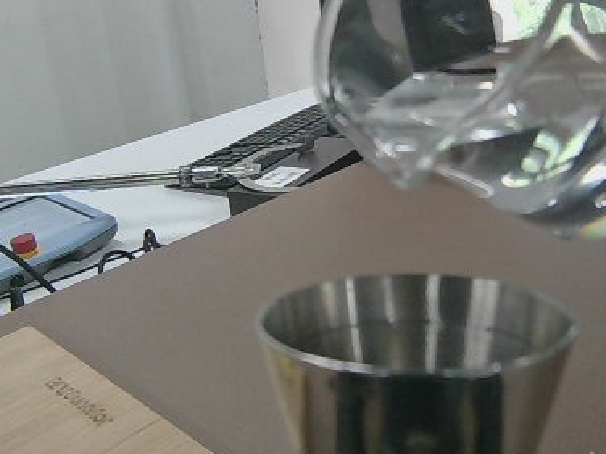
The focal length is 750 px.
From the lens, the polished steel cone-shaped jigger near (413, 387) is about 129 millimeters away.
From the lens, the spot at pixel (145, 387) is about 502 millimeters away.
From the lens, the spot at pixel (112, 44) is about 2774 millimeters away.
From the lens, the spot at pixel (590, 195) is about 151 millimeters away.
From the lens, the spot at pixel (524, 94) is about 141 millimeters away.
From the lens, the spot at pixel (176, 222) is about 1010 millimeters away.
